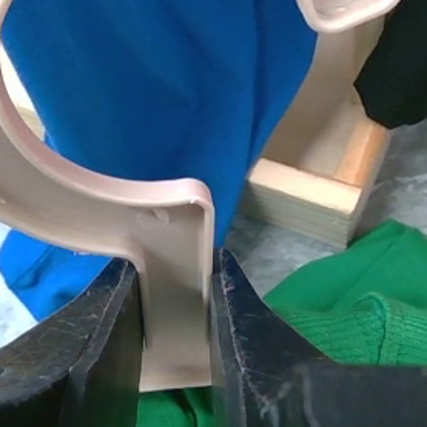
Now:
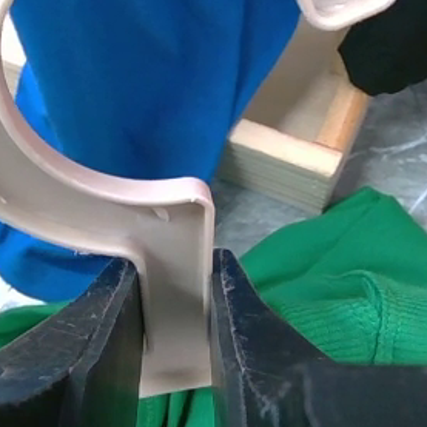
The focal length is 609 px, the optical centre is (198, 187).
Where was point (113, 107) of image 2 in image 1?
[131, 156]
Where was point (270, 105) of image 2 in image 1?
[291, 140]
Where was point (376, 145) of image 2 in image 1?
[401, 175]
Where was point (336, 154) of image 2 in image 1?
[355, 191]
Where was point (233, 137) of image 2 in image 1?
[252, 178]
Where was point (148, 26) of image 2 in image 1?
[161, 77]
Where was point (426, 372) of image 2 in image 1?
on the gripper
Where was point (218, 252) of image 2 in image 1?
on the gripper
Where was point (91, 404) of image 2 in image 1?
on the gripper
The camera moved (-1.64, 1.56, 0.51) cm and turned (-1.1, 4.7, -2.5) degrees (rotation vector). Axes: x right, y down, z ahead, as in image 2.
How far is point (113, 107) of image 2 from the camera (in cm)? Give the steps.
Match in image 1: (131, 156)
Lens distortion: small
With the camera's turn undone = (131, 156) rotated by (1.1, -4.7, 2.5) degrees = (81, 140)
Parallax in y = 140 - 107 = 33 px
Pixels from centre = 140 - 187 = -47 px
Depth = (focal length · move down - pixels from centre · move ahead) / parallax = (609 · 1.56 - (-47) · 0.51) / 33 = (950.04 - (-23.97)) / 33 = 974.01 / 33 = 29.5 cm
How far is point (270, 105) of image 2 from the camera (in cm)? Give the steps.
Match in image 1: (291, 140)
Lens distortion: small
With the camera's turn undone = (291, 140) rotated by (1.1, -4.7, 2.5) degrees = (243, 132)
Parallax in x = 243 - 270 = -27 px
Pixels from centre = 243 - 198 = 45 px
Depth = (focal length · move right - pixels from centre · move ahead) / parallax = (609 · (-1.64) - 45 · 0.51) / (-27) = (-998.76 - 22.95) / (-27) = -1021.71 / (-27) = 37.8 cm
